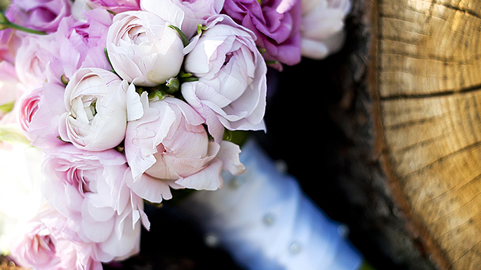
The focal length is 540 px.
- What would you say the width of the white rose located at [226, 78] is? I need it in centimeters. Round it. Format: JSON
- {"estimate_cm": 5}
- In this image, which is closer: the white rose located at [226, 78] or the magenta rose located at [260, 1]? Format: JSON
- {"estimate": "white rose"}
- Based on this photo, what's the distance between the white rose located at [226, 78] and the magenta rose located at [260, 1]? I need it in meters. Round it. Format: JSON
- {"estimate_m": 0.06}
